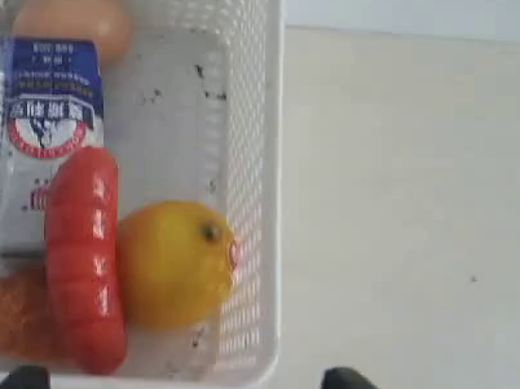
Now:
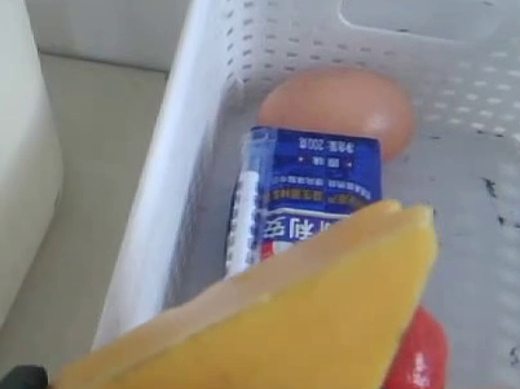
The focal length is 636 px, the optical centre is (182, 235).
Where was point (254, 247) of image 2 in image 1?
[2, 124]
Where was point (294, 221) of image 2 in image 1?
[30, 104]
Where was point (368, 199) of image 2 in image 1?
[85, 85]
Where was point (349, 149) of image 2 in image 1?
[70, 49]
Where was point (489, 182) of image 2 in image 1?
[199, 67]
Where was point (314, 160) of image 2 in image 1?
[44, 59]
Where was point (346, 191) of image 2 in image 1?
[67, 80]
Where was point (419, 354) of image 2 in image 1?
[97, 177]
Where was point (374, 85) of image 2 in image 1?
out of view
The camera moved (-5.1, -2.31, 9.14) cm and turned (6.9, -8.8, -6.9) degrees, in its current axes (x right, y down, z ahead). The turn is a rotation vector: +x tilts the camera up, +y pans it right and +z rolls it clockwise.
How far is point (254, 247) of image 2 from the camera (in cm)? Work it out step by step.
In image 1: (2, 124)
Lens distortion: small
Corrected for the turn = (2, 124) rotated by (-6.9, 8.8, 6.9) degrees = (115, 190)
Parallax in x = 115 - 254 = -139 px
Pixels from centre = 115 - 182 = -67 px
Depth = (focal length * move right - pixels from centre * move ahead) / parallax = (636 * (-5.1) - (-67) * 9.14) / (-139) = (-3243.6 - (-612.38)) / (-139) = -2631.22 / (-139) = 18.9 cm
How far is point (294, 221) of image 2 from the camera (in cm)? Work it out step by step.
In image 1: (30, 104)
Lens distortion: small
Corrected for the turn = (30, 104) rotated by (-6.9, 8.8, 6.9) degrees = (144, 173)
Parallax in x = 144 - 294 = -150 px
Pixels from centre = 144 - 182 = -38 px
Depth = (focal length * move right - pixels from centre * move ahead) / parallax = (636 * (-5.1) - (-38) * 9.14) / (-150) = (-3243.6 - (-347.32)) / (-150) = -2896.28 / (-150) = 19.3 cm
